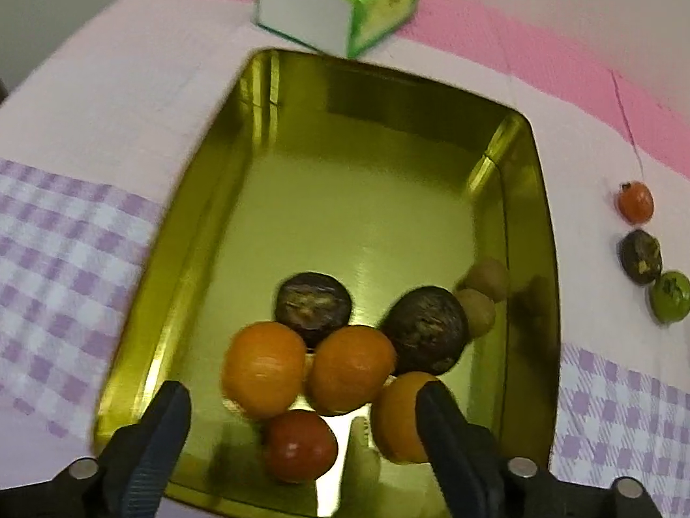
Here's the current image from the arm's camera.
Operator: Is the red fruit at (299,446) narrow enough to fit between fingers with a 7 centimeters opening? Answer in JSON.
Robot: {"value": true}
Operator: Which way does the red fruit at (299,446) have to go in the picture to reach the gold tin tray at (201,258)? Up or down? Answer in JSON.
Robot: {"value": "up"}
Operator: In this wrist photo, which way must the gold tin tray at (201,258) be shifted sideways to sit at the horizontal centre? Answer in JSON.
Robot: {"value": "right"}
